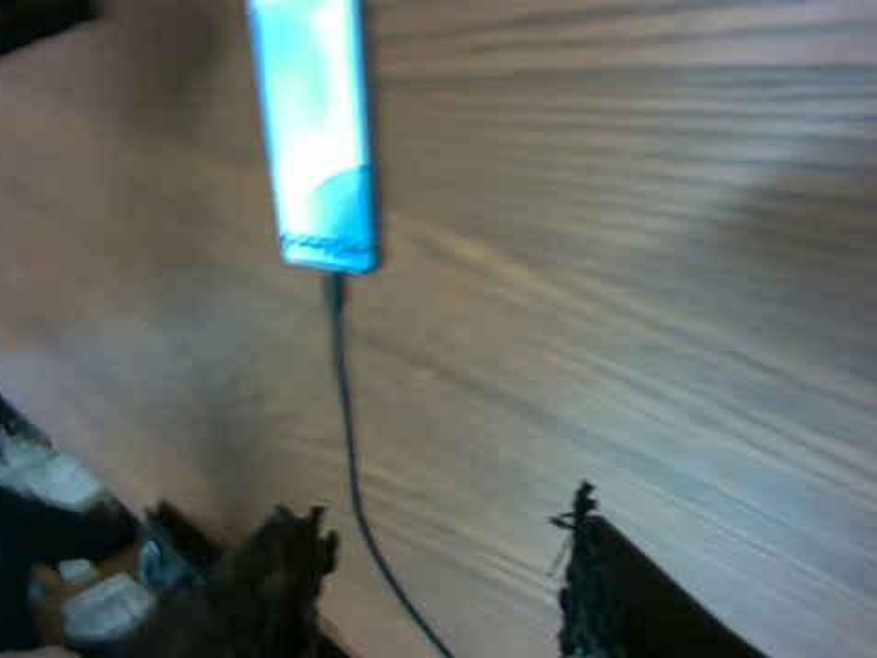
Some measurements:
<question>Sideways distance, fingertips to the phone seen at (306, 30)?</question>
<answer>Left by 0.074m</answer>
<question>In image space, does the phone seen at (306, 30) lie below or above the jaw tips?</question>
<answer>Above</answer>
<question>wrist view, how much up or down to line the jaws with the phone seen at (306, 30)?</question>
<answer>Up by 0.083m</answer>
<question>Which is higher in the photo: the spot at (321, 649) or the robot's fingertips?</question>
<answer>The robot's fingertips</answer>
